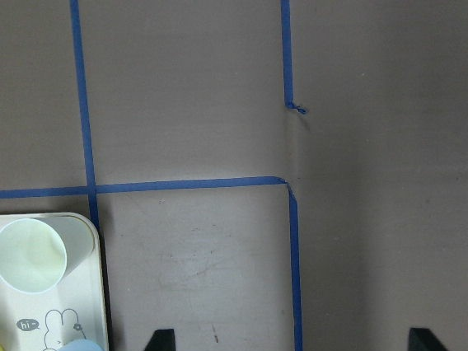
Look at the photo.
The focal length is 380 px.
> How far back from the lens is the spot @ (30, 255)? Answer in a sentence.
In this image, the depth of the spot @ (30, 255) is roughly 43.7 centimeters.
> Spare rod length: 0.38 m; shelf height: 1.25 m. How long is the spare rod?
The spare rod is 0.38 m long.
> Operator check: the spot @ (30, 255) left or right of TCP? Answer in a sentence.
To center on the spot @ (30, 255), the arm must translate left.
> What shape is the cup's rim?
The cup's rim is round.
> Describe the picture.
A grey-brown surface is marked with lines of blue tape, and a white tray at the lower left holds a pale cup and has a cartoon drawing on it.
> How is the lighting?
Fairly dim and even
